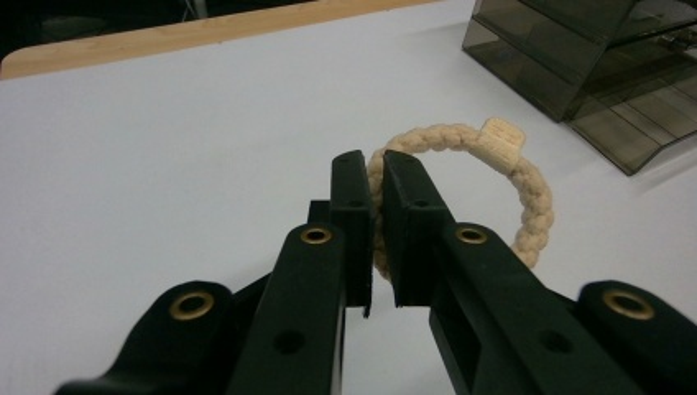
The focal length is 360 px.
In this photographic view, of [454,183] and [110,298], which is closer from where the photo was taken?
[110,298]

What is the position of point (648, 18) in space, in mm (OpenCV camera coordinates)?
(216, -129, 255)

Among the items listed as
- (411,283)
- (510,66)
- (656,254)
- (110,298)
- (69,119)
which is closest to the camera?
(411,283)

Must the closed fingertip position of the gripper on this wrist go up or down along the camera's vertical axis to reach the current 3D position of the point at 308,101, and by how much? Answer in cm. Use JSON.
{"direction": "up", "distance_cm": 8.0}

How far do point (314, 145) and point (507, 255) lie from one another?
0.222m

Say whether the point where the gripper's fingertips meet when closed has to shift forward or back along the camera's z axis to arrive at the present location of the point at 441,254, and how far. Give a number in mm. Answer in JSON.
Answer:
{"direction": "back", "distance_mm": 30}

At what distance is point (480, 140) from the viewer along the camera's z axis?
0.102 metres

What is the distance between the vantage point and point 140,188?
24.3 centimetres

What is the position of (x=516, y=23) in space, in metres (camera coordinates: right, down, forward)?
(0.147, -0.151, 0.309)

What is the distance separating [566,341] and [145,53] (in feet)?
1.460

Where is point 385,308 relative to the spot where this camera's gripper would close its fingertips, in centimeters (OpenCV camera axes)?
(1.6, 6.6, 8.9)

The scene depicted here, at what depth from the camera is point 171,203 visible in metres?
0.236

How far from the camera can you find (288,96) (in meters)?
0.318

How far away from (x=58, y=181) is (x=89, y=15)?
181.2 centimetres

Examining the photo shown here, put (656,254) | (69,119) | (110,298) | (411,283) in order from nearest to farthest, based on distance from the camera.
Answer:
1. (411,283)
2. (110,298)
3. (656,254)
4. (69,119)

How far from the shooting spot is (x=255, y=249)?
217mm

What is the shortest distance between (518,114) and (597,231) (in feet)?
0.407

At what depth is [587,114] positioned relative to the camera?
287 millimetres

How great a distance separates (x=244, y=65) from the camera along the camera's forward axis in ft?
1.134

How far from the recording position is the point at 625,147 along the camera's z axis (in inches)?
10.55

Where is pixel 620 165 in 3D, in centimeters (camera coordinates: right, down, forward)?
(21.0, -2.5, 27.3)

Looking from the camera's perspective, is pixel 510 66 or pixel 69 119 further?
pixel 510 66

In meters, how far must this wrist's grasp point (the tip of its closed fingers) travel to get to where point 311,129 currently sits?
0.193

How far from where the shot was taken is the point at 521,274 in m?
0.065

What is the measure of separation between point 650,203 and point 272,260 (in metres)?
0.269

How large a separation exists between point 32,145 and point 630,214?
0.438 m

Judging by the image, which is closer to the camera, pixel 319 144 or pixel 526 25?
pixel 319 144
